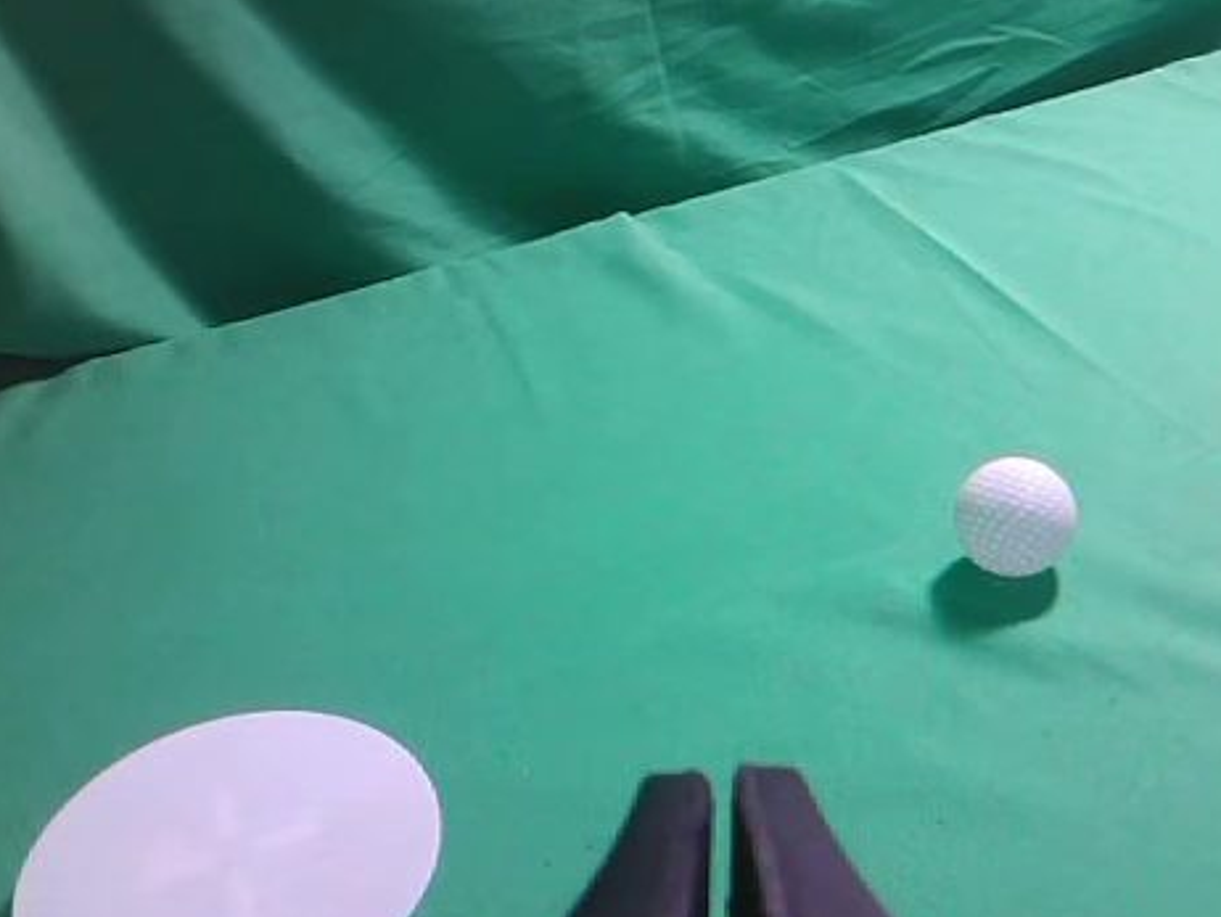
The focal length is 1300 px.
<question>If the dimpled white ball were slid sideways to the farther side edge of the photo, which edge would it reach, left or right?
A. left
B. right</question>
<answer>A</answer>
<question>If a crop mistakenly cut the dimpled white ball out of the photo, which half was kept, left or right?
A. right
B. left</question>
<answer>B</answer>
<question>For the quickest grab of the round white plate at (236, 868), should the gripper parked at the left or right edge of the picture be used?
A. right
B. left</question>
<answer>B</answer>
